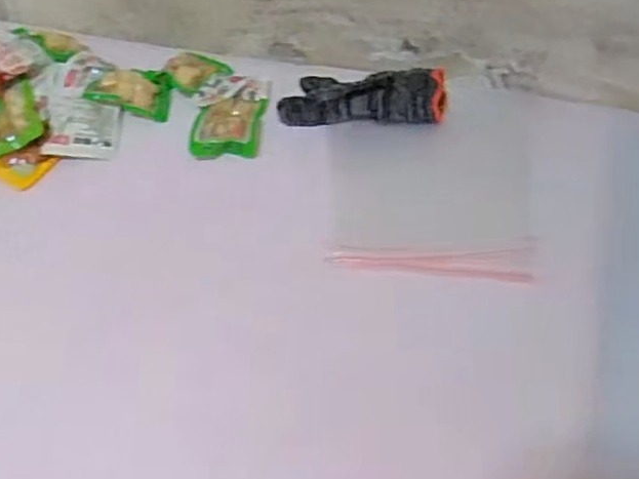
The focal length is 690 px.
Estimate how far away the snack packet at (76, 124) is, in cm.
75.1
